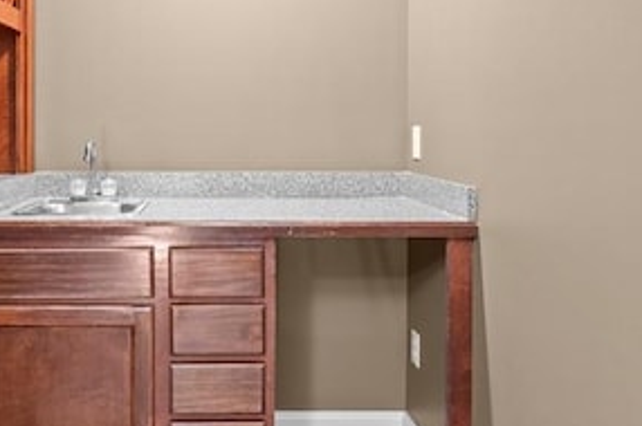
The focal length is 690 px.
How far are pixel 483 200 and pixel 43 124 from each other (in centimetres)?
157

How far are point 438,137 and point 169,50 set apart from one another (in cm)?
102

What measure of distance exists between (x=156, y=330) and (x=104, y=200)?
636 mm

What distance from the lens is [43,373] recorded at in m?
1.92

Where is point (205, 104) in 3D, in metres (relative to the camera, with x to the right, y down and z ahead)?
(-0.44, -0.41, 2.55)

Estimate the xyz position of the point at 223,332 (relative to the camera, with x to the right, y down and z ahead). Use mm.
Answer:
(-285, 334, 1999)

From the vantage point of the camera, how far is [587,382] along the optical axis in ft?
4.85

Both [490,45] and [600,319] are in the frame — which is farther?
[490,45]

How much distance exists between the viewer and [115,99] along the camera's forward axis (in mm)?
2488

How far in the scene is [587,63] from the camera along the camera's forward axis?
1.40m

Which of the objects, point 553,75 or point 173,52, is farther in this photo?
point 173,52

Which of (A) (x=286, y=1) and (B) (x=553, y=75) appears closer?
(B) (x=553, y=75)

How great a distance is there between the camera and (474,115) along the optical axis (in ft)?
6.62

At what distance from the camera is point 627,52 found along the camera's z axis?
49.9 inches

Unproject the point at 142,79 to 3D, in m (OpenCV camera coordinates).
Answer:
(-0.67, -0.50, 2.49)

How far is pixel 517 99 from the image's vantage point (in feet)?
5.66

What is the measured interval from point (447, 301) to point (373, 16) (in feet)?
3.69

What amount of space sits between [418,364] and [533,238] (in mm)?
1054

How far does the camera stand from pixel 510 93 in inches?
69.3

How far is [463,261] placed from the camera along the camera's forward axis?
81.3 inches

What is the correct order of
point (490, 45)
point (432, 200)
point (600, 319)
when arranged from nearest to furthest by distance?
1. point (600, 319)
2. point (490, 45)
3. point (432, 200)

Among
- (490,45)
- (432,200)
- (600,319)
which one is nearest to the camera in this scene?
(600,319)

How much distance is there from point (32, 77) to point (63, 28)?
8.6 inches
